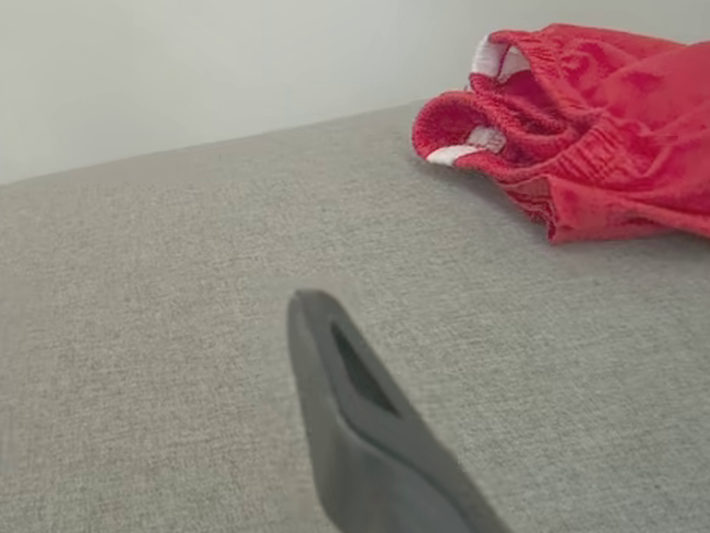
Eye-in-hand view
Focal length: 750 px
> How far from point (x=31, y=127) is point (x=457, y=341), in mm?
429 mm
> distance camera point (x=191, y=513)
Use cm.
20.1 cm
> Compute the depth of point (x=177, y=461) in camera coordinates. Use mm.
216 mm
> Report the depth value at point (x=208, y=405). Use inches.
9.2 in
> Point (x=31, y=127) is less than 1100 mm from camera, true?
yes
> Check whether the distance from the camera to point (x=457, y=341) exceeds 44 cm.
no
